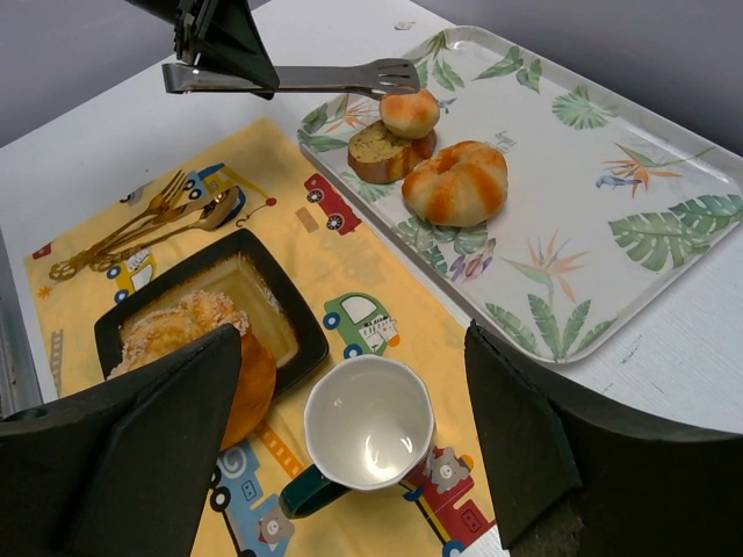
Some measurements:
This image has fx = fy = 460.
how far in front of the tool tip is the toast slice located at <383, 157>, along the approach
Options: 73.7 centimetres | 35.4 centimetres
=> 35.4 centimetres
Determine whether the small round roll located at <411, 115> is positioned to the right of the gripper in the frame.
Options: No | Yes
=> Yes
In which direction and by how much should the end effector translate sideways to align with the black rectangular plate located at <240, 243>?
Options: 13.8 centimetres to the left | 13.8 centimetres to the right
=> 13.8 centimetres to the left
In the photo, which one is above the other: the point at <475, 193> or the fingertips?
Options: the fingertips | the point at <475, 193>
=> the point at <475, 193>
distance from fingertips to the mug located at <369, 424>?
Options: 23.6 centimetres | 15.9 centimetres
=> 23.6 centimetres
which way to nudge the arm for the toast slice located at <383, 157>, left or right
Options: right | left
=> right
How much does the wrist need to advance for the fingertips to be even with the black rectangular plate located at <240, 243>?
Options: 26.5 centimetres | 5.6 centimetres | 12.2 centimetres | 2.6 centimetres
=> 26.5 centimetres
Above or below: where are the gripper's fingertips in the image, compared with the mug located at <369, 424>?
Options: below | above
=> above
